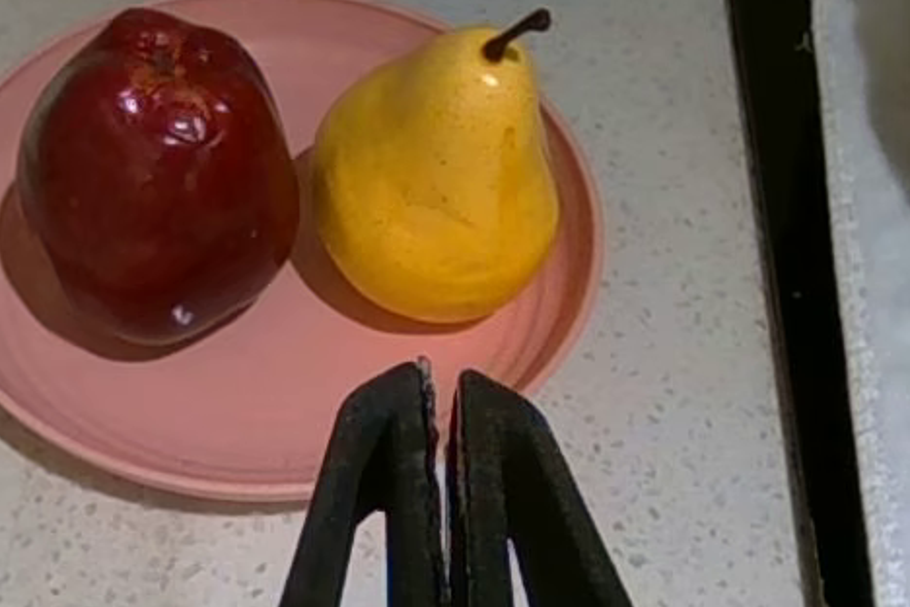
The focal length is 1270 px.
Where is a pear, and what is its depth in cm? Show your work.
Pixel: (432, 185)
Opposite edges: (428, 44), (440, 322)
Span in the image = √((440 - 428)² + (322 - 44)²) = 278 px
Physical span ≈ 7.4 cm
Distance from the camera = focal length · physical span / span in the image = 1270 · 7.4 / 278 = 33.8 cm
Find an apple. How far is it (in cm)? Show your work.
Pixel: (156, 179)
Opposite edges: (88, 46), (234, 314)
Span in the image = √((234 - 88)² + (314 - 46)²) = 305 px
Physical span ≈ 7.7 cm
Distance from the camera = focal length · physical span / span in the image = 1270 · 7.7 / 305 = 32.1 cm
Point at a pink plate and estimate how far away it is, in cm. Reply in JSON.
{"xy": [199, 419], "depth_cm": 33.9}
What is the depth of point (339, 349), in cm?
35.5
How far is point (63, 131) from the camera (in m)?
0.309
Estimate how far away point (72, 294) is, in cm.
33.2
